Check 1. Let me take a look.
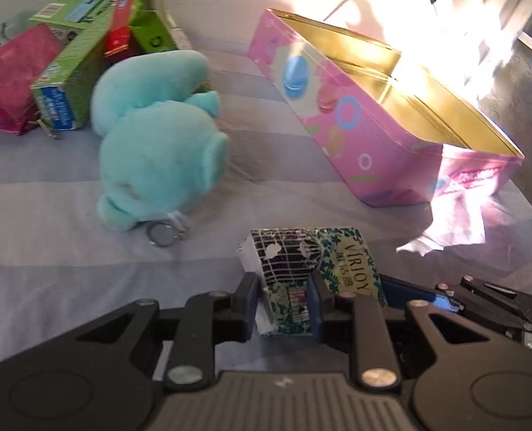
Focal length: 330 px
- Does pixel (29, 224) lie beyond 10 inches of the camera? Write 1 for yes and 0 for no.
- 0
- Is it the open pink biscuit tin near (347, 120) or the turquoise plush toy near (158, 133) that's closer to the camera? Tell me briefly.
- It looks like the turquoise plush toy is nearer.
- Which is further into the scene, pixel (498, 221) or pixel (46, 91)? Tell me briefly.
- Pixel (498, 221), it's more distant.
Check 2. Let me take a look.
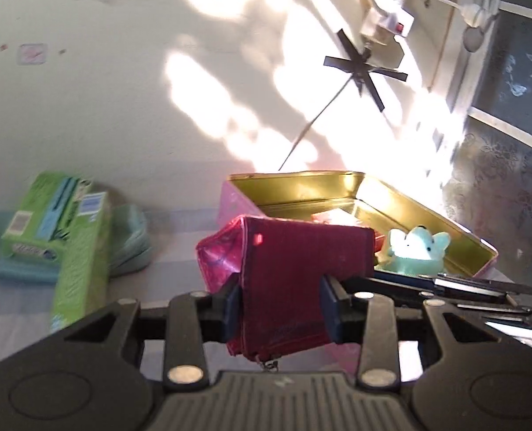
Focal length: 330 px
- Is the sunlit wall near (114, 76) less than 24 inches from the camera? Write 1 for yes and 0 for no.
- 1
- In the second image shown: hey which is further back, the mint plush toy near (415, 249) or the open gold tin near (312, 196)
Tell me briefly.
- I think the open gold tin.
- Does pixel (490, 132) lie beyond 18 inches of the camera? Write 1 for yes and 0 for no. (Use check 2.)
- 1
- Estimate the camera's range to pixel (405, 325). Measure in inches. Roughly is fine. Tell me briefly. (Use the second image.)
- Around 4 inches.
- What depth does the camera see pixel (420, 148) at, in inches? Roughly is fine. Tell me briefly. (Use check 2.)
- That's 27 inches.
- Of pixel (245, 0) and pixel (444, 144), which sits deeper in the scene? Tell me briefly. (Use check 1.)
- Looks like pixel (245, 0).
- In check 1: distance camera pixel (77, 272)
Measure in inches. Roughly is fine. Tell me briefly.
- About 6 inches.
